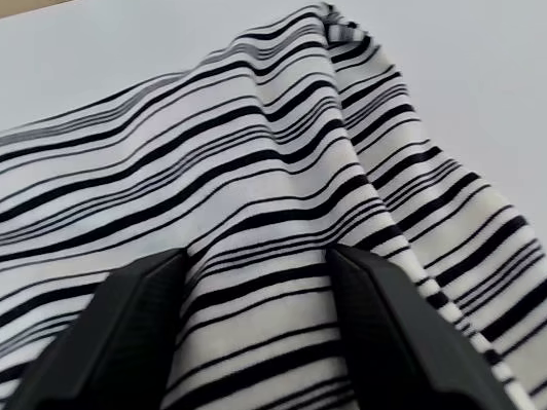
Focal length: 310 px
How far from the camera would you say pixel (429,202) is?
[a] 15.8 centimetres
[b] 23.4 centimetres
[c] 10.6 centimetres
c
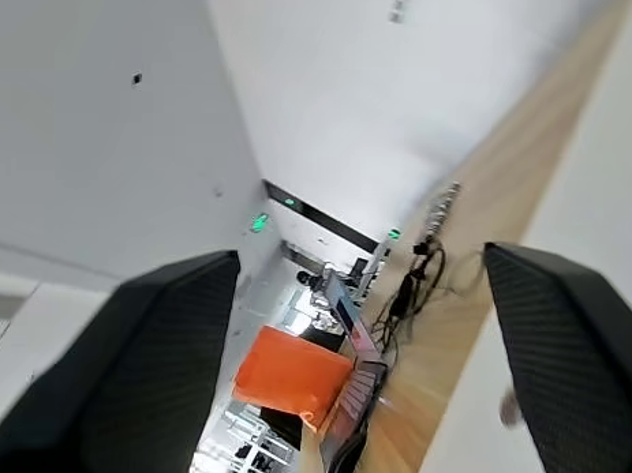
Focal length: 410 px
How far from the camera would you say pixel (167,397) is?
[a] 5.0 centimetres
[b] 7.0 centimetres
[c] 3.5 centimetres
b
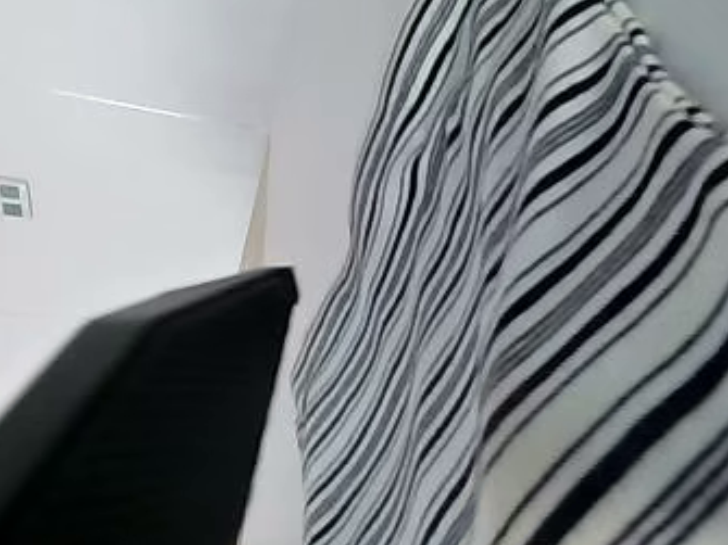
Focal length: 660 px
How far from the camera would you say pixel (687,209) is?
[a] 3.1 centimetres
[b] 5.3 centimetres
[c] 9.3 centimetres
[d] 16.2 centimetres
c
